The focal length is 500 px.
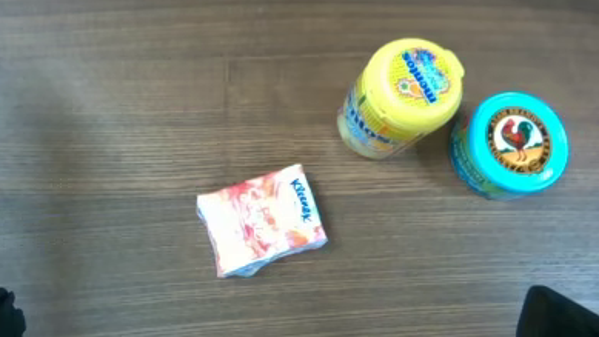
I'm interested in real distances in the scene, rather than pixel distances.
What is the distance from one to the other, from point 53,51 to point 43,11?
1.34 inches

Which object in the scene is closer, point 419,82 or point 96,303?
point 419,82

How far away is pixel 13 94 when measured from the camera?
13.19 inches

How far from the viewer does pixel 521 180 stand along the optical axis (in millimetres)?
347

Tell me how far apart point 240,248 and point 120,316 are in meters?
0.09

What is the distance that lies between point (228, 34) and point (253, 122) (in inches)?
2.83

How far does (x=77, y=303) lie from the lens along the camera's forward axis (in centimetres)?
31.4

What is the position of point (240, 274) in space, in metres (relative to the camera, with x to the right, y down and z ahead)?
(-0.037, 0.066, 0.317)

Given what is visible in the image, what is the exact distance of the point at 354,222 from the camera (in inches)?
14.00

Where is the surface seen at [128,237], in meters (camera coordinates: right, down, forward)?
(-0.113, 0.046, 0.328)

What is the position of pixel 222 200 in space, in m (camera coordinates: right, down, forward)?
(-0.048, 0.020, 0.311)

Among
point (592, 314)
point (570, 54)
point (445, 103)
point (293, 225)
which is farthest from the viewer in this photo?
point (570, 54)

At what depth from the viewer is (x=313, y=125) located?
0.37 meters

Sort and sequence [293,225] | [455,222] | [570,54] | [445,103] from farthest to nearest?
[570,54] → [455,222] → [293,225] → [445,103]

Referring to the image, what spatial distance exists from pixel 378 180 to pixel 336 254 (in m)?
0.06

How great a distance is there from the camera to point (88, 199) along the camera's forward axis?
12.94 inches

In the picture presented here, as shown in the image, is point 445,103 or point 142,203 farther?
point 142,203

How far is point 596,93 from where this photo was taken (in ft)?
1.35

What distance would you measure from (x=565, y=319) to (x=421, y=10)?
35.9cm

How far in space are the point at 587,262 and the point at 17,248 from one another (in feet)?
1.30

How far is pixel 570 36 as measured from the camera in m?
0.42

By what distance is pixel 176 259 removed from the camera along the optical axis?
12.99 inches
